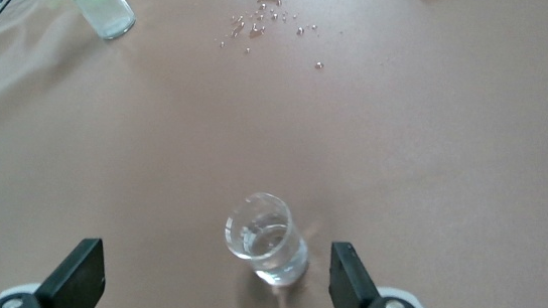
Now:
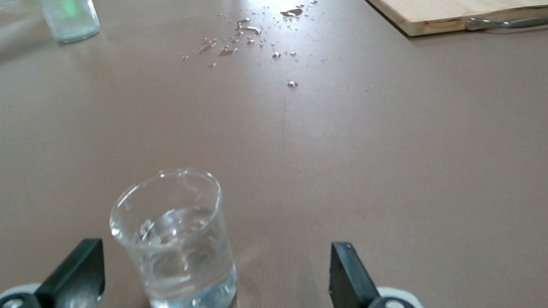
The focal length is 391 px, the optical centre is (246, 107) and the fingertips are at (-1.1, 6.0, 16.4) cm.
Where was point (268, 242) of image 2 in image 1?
[322, 218]
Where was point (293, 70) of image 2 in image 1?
[317, 49]
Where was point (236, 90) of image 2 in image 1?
[273, 78]
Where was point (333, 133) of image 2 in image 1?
[358, 115]
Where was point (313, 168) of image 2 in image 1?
[347, 152]
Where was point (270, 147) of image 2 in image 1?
[311, 135]
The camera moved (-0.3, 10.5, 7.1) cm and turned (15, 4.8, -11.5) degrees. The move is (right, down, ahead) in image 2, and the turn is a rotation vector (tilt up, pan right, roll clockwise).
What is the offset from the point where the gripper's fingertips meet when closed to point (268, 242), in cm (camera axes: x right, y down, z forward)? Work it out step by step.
Same point in image 1: (322, 218)
Lens distortion: small
Without the rotation = (322, 218) rotated by (-15, -4.8, 11.5) degrees = (259, 350)
Disparity in y = 350 - 242 = 108 px
Pixels from centre = 350 - 107 = 243 px
Depth = (focal length × move down - pixels from centre × move ahead) / disparity = (391 × 10.5 - 243 × 7.1) / 108 = (4105.5 - 1725.3) / 108 = 2380.2 / 108 = 22.0 cm
Right of the camera = (x - centre x) × depth / focal length = (268 - 246) × 22.0 / 391 = 1.2 cm
Down from the camera = (y - centre y) × depth / focal length = (242 - 107) × 22.0 / 391 = 7.6 cm
Offset = (right, down, depth) - fingertips = (1.2, 7.6, 22.0) - (-1.1, 6.0, 16.4) = (2.3, 1.6, 5.6) cm
Is that point where the fingertips would close? no
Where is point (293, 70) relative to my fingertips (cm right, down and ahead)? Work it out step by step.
Same point in image 1: (317, 49)
Lens distortion: small
Without the rotation = (317, 49) rotated by (-15, -4.8, 11.5) degrees = (283, 163)
Disparity in y = 163 - 70 = 93 px
Pixels from centre = 163 - 107 = 56 px
Depth = (focal length × move down - pixels from centre × move ahead) / disparity = (391 × 10.5 - 56 × 7.1) / 93 = (4105.5 - 397.6) / 93 = 3707.9 / 93 = 39.9 cm
Right of the camera = (x - centre x) × depth / focal length = (293 - 246) × 39.9 / 391 = 4.8 cm
Down from the camera = (y - centre y) × depth / focal length = (70 - 107) × 39.9 / 391 = -3.8 cm
Offset = (right, down, depth) - fingertips = (4.8, -3.8, 39.9) - (-1.1, 6.0, 16.4) = (5.9, -9.8, 23.5) cm
Is that point where the fingertips would close? no
